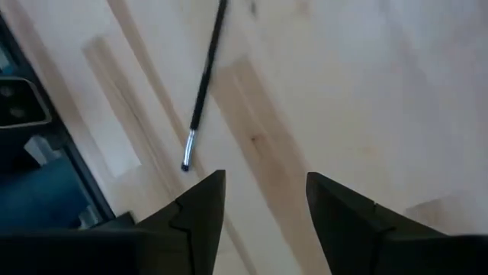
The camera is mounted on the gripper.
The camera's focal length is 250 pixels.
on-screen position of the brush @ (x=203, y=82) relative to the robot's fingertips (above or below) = above
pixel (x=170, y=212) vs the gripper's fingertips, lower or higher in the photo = lower
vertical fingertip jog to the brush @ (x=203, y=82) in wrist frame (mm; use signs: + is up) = 29
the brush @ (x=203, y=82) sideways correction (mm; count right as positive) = -42
